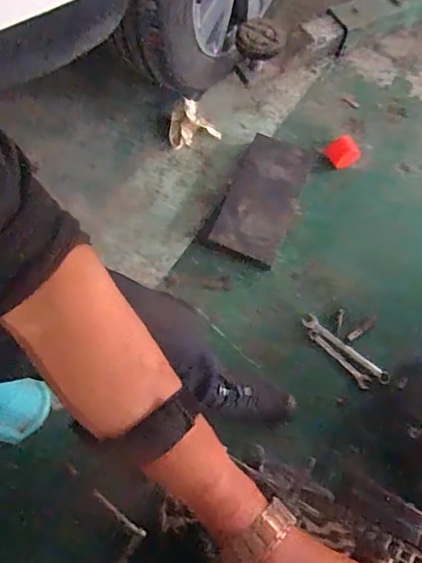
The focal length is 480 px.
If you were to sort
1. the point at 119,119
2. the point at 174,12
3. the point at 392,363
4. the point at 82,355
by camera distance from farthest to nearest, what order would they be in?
the point at 119,119 > the point at 174,12 > the point at 392,363 > the point at 82,355

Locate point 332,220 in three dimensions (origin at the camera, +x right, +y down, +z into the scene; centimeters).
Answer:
(27.3, -14.0, 110.3)

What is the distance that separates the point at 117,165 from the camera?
1.133 metres

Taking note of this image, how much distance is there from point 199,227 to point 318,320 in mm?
324

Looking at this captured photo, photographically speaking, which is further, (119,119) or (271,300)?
(119,119)

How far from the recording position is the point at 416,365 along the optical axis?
935mm

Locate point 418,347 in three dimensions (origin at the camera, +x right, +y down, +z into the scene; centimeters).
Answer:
(39.7, 12.6, 95.4)

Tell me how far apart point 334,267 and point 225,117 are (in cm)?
46.5

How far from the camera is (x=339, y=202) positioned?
112.5 cm

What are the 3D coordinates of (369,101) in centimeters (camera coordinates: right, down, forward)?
(39.8, -45.7, 122.9)

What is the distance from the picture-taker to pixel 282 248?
1063mm

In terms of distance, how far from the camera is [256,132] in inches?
46.80

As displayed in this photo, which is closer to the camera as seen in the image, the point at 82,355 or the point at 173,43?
the point at 82,355

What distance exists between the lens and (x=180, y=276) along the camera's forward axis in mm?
1029

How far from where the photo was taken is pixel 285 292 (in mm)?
1025

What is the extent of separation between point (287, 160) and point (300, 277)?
295 mm

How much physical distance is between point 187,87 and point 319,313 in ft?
2.115

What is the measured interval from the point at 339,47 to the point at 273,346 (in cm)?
77.5

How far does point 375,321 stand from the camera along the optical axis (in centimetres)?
99.3

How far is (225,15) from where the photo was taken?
1087mm

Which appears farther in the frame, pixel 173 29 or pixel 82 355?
pixel 173 29

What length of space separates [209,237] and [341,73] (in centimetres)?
57.9

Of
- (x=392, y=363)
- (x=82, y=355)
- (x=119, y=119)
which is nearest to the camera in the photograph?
(x=82, y=355)
